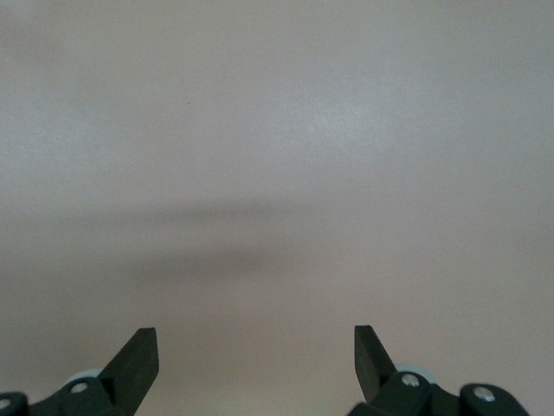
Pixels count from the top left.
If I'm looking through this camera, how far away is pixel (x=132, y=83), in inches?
22.3 in.
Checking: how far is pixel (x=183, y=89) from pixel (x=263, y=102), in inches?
5.4 in.
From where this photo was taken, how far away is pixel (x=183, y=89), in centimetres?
56.5 cm.
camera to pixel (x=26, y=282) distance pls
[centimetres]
62.8 cm.
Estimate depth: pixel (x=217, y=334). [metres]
0.632 m.
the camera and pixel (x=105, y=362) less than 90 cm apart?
Yes.
